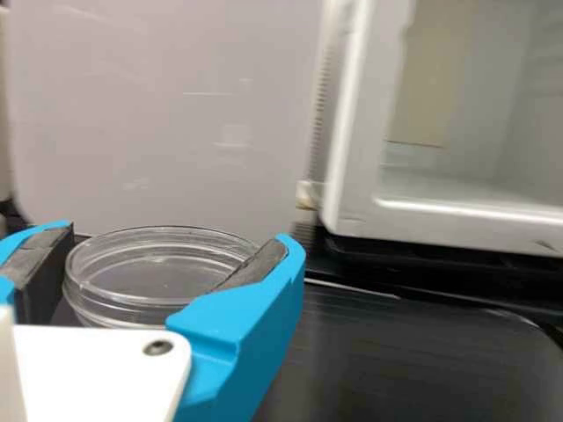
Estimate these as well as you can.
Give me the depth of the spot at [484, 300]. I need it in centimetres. approx. 34.7 cm
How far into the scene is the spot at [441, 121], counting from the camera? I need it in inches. approx. 23.6 in
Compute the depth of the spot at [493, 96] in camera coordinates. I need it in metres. approx. 0.583 m
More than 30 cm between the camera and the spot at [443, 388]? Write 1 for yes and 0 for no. 0
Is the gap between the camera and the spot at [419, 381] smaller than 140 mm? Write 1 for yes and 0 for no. 0
